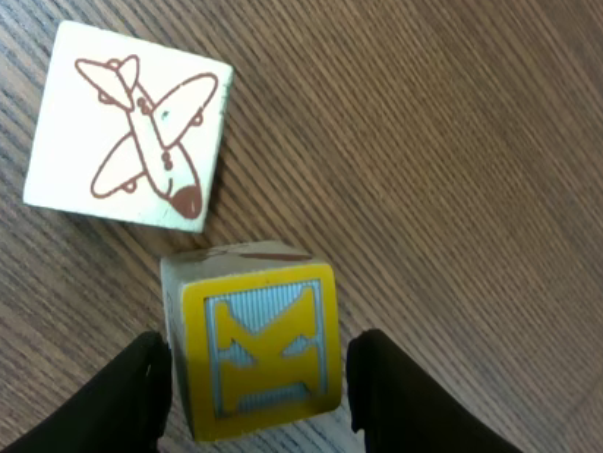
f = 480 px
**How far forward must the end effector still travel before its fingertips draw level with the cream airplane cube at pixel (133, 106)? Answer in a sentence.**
The forward distance from the fingertips along the tool axis to the cream airplane cube at pixel (133, 106) is 0.2 inches.

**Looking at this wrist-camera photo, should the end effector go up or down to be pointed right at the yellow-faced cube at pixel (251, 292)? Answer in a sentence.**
In the camera picture, the vertical way to aim at the yellow-faced cube at pixel (251, 292) is up.

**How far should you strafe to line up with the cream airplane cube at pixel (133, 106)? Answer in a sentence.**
Compared with the fingertips, the cream airplane cube at pixel (133, 106) sits off to the side by 0.8 inches left.

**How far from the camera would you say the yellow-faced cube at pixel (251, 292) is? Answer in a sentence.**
Relative to the camera, the yellow-faced cube at pixel (251, 292) sits at a depth of 3.3 inches.

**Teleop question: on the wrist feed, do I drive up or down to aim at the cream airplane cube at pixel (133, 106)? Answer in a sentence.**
From the wrist cam's viewpoint, getting the tool on the cream airplane cube at pixel (133, 106) means going up.

